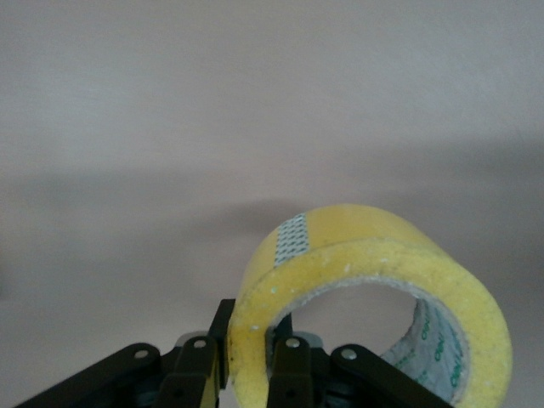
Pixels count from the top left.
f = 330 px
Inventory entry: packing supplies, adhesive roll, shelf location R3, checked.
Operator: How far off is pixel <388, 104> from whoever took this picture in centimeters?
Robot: Roughly 25.2cm
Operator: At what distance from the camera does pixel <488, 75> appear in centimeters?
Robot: Roughly 24.6cm
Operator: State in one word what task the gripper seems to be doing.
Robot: Grasping
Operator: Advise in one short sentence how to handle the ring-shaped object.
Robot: Grip it gently by its wall so the hollow core isn't crushed.
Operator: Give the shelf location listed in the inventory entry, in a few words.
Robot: Shelf location R3
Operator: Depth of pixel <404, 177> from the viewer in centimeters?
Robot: Roughly 26.3cm
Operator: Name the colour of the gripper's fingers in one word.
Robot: Black
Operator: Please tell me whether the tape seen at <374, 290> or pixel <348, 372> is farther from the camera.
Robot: The tape seen at <374, 290>
